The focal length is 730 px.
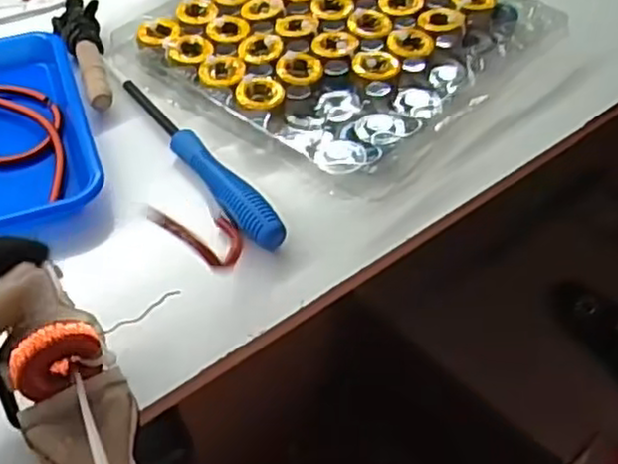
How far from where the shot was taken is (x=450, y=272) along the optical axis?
1592 mm

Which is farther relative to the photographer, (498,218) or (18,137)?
(498,218)

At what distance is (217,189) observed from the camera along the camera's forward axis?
0.548 m

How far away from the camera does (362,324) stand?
0.979 meters

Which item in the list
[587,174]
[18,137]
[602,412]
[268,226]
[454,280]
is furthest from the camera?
[454,280]

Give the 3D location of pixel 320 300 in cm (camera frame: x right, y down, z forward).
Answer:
(0.7, 4.6, 49.9)

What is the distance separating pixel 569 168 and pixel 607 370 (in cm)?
39.6

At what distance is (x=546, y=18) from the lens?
66.0 cm

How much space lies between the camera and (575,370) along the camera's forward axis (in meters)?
1.354

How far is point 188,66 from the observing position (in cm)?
61.7

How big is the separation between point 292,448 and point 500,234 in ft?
2.490

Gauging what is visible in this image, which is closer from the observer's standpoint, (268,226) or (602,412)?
(268,226)

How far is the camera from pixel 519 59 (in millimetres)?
644

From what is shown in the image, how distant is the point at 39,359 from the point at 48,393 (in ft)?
0.059

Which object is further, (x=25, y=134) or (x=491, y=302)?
(x=491, y=302)

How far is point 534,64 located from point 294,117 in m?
0.218

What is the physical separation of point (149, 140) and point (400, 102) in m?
0.212

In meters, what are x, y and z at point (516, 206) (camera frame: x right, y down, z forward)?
(0.420, -0.053, 1.525)

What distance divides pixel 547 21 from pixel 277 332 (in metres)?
0.384

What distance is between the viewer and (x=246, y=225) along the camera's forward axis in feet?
1.696

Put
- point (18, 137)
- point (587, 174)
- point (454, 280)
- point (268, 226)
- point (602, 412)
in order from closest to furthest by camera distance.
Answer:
1. point (268, 226)
2. point (18, 137)
3. point (602, 412)
4. point (587, 174)
5. point (454, 280)

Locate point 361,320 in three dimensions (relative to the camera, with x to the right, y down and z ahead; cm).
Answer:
(6.8, 11.6, 98.0)

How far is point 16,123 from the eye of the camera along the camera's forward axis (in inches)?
24.83
